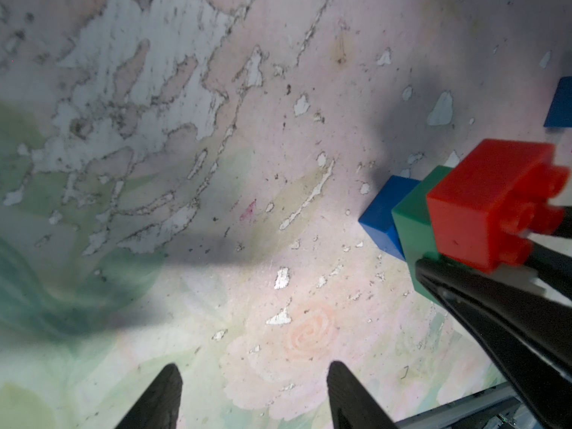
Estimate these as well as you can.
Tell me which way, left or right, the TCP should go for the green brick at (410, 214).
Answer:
I'm going with right.
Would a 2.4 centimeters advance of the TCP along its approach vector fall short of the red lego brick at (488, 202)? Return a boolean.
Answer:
false
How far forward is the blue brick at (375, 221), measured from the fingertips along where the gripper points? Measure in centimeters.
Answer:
The blue brick at (375, 221) is 5.8 centimeters ahead.
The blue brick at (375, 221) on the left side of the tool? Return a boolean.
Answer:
false
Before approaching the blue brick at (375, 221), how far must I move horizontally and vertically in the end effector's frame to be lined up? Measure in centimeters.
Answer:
Shift 6.5 centimeters to the right and 2.7 centimeters up.
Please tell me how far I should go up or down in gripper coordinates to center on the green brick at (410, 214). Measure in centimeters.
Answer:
Shift 4.3 centimeters up.
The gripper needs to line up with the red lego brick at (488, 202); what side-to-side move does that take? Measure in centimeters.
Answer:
7.3 centimeters to the right, roughly.
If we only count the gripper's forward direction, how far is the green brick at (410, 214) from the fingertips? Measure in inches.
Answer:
About 1.3 inches.
